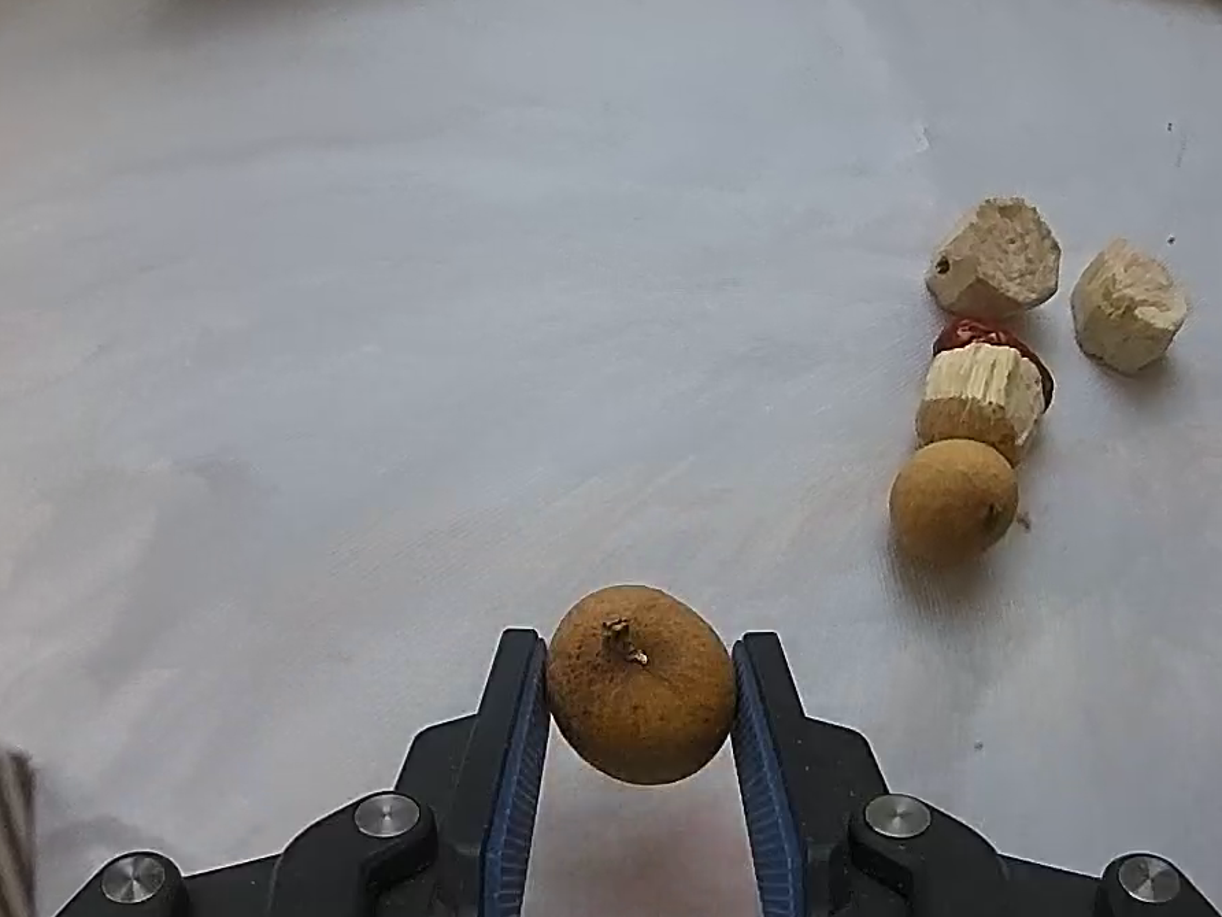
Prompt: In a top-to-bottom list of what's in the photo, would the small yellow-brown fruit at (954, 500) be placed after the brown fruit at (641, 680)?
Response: no

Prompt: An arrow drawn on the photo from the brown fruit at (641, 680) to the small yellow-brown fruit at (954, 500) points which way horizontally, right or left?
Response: right

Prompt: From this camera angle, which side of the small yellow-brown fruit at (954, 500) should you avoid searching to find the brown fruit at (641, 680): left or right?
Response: right

